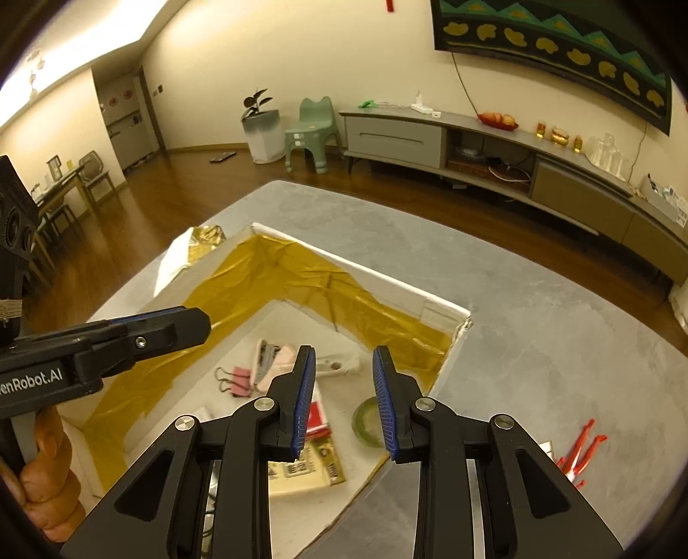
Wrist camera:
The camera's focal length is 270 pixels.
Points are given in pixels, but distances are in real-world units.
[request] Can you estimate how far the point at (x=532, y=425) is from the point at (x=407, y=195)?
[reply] 1396 millimetres
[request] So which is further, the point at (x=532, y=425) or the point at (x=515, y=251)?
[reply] the point at (x=515, y=251)
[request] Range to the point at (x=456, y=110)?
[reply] 1213 millimetres
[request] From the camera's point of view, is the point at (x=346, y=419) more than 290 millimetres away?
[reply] no
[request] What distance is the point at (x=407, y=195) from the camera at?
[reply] 1411 millimetres
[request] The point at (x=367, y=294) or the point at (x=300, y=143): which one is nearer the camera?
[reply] the point at (x=367, y=294)
